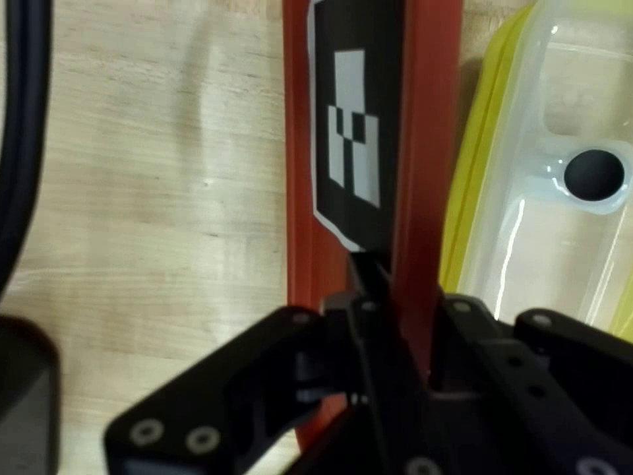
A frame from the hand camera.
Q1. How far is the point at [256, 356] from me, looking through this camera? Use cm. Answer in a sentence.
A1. The picture puts the point at [256, 356] at a depth of 10.4 cm.

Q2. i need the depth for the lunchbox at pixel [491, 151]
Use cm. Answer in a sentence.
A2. Relative to the camera, the lunchbox at pixel [491, 151] sits at a depth of 21.9 cm.

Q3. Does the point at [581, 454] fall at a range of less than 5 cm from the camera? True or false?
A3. false

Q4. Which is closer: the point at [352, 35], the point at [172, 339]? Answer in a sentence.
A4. Of the point at [352, 35] and the point at [172, 339], the one in front from the camera's view is the point at [352, 35].

